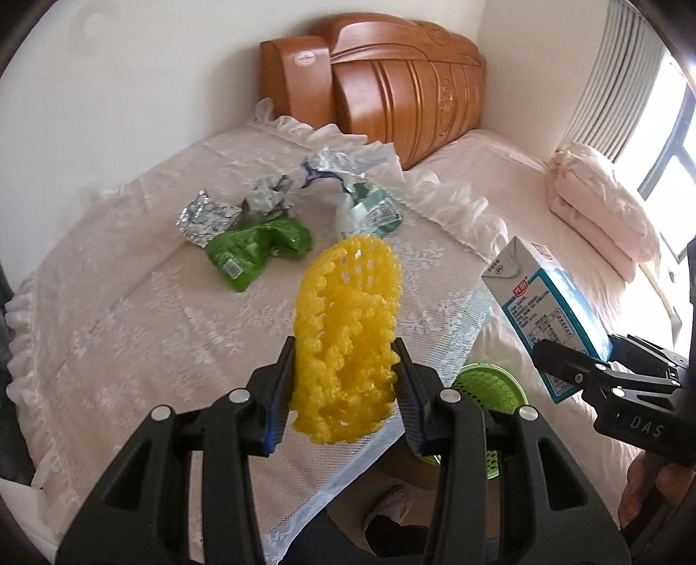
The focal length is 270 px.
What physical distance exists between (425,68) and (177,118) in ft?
2.645

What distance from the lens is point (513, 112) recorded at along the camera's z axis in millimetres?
1164

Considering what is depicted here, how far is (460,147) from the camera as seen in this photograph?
3.645 feet

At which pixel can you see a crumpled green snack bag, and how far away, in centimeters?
[252, 250], 26.9 centimeters

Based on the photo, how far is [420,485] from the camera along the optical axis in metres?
0.774

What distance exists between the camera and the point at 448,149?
1.077 meters

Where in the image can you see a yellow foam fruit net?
[346,343]

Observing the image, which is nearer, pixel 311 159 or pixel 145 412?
pixel 145 412

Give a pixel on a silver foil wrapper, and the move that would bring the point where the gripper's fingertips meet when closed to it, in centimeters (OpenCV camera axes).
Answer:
[202, 217], offset (-18.1, -11.9, 17.5)

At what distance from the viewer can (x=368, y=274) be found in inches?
4.81

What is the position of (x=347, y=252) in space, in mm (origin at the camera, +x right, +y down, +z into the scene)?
(2, -14, 123)

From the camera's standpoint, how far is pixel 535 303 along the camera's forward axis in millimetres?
134

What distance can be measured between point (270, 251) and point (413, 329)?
17.3cm

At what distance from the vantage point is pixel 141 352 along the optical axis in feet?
0.700

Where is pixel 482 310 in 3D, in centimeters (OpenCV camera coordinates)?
(16.8, 3.4, 29.0)

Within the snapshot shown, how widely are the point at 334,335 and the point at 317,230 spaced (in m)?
0.231

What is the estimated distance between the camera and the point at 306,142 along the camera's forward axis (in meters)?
0.425

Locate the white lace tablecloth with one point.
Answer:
[131,330]

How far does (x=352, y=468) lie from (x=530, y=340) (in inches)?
6.89

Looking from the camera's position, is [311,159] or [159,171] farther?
[159,171]

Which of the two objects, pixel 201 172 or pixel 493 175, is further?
pixel 493 175
